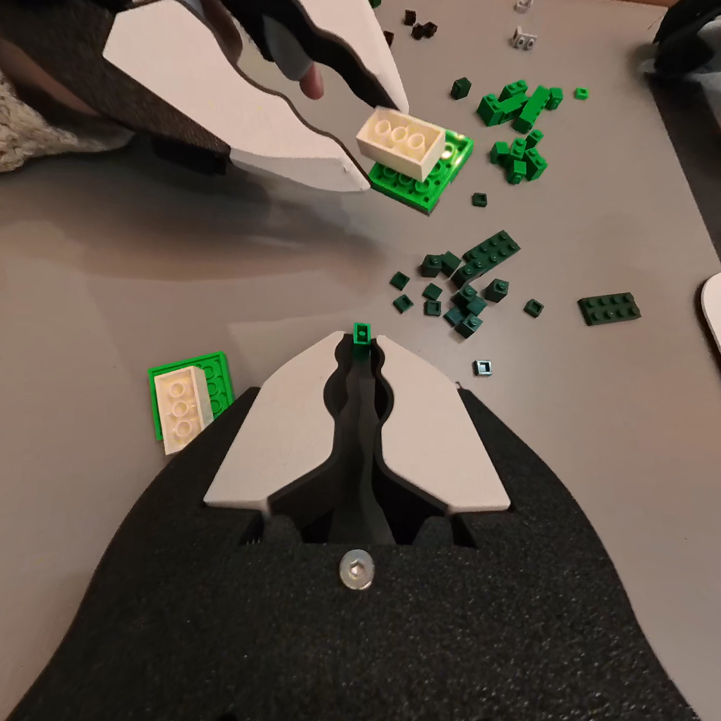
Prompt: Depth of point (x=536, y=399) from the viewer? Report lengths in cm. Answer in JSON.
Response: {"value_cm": 15.4}

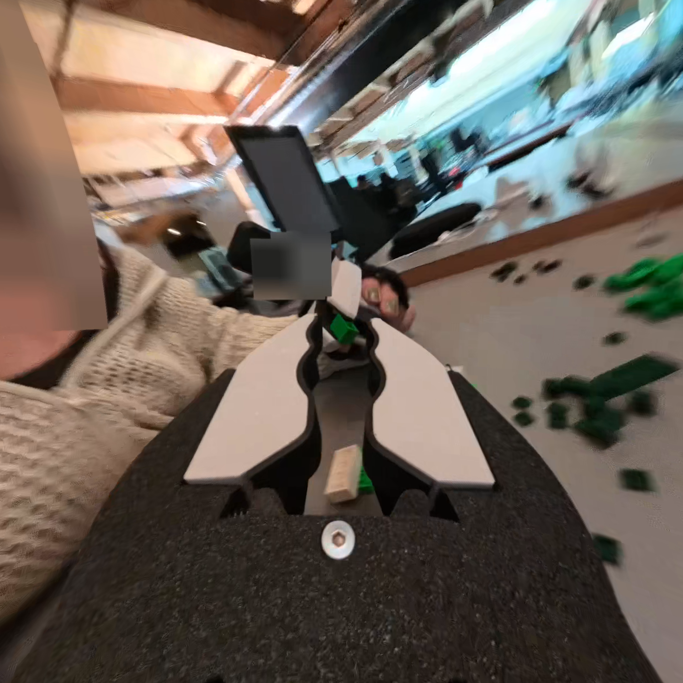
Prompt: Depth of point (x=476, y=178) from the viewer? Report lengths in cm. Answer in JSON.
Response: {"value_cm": 281.7}

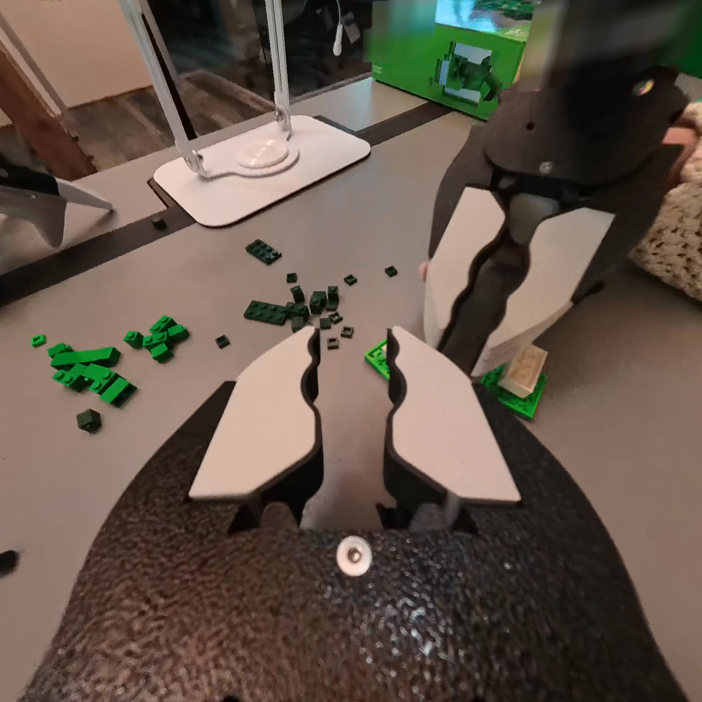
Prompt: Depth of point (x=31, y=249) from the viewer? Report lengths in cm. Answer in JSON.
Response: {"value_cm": 28.7}

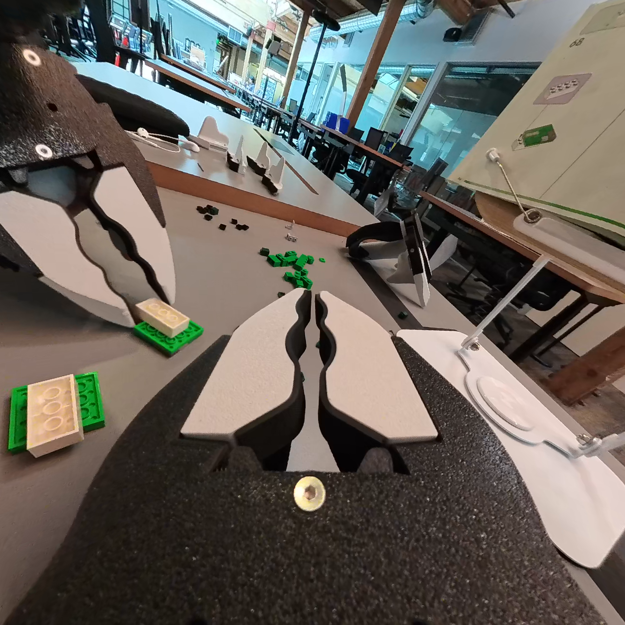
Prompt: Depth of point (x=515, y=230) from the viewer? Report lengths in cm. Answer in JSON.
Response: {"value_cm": 24.7}

